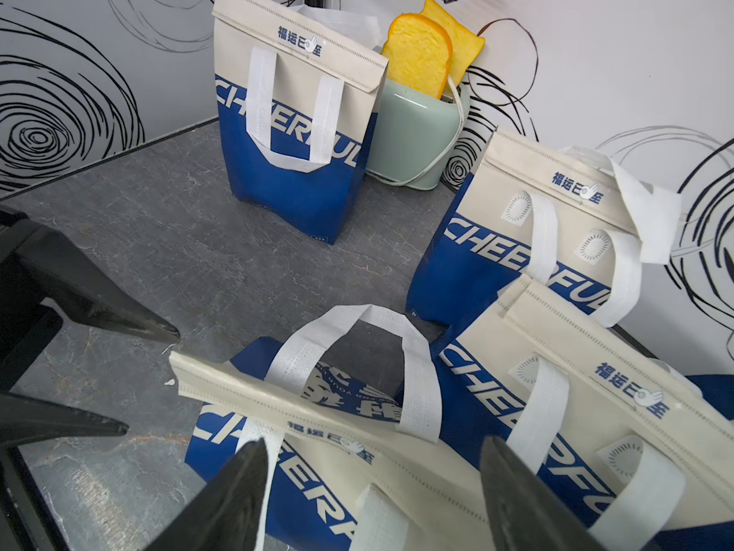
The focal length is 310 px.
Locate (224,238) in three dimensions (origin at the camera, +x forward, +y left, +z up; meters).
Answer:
(0.494, 0.223, 0.053)

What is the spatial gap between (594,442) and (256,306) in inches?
15.88

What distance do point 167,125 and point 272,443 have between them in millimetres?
667

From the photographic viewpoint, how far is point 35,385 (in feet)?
1.191

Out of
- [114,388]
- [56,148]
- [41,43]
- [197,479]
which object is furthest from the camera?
[56,148]

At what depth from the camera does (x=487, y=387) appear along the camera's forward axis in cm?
27.2

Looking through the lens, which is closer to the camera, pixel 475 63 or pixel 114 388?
pixel 114 388

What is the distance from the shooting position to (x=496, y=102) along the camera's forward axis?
0.546m

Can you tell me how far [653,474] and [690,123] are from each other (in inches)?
16.83

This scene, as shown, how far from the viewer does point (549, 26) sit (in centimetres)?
44.3

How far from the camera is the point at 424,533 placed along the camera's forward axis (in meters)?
0.160

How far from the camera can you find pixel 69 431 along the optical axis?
148 mm

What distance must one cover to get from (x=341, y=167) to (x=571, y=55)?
1.211ft

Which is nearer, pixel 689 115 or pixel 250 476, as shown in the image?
pixel 250 476

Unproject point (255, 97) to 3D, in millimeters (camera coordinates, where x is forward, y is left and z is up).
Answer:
(328, 116, 172)

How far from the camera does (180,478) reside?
0.345 m

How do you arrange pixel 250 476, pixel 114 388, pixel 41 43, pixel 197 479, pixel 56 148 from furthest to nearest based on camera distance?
pixel 56 148
pixel 41 43
pixel 114 388
pixel 197 479
pixel 250 476

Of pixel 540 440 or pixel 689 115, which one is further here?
pixel 689 115

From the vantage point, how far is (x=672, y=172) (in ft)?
1.406

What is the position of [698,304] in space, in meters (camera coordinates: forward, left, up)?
(0.485, -0.528, -0.043)

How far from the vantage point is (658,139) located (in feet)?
1.384

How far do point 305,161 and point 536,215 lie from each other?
0.797ft

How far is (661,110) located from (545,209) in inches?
11.32
